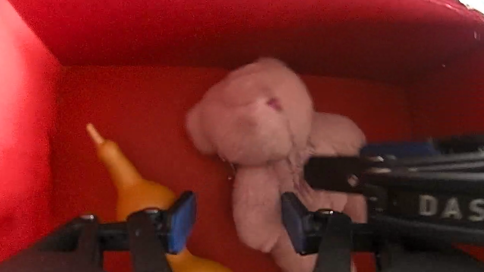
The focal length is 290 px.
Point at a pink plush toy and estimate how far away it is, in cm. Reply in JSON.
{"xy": [257, 119], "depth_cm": 14.2}
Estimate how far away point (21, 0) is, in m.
0.095
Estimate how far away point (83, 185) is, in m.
0.166
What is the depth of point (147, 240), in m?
0.080
